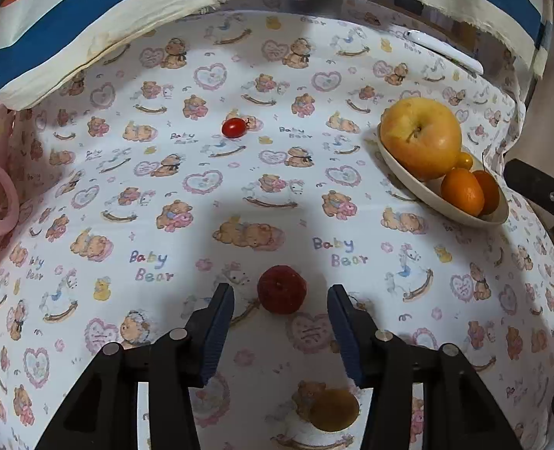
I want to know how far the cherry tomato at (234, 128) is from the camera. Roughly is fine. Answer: 10 inches
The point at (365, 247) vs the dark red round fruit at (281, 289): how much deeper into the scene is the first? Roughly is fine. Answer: 2 inches
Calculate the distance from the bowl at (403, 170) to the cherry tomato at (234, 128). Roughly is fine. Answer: 7 inches
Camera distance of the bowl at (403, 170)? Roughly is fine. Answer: 7 inches
